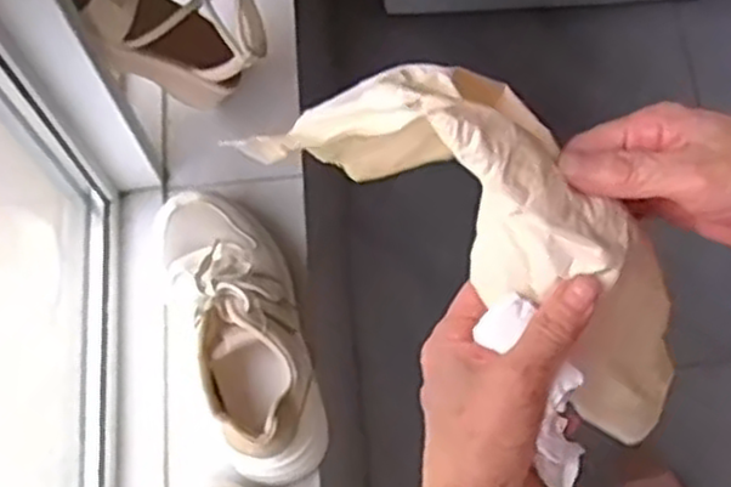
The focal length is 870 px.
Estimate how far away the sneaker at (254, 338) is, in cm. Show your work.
Edges: (198, 192), (289, 485)
Real size parallel to the image plane ~ 24.6 cm
Apparent size = sqrt((289 - 198)**2 + (485 - 192)**2) = 307 px
Distance from the camera = focal length * real size / apparent size = 870 * 24.6 / 307 = 69.7 cm
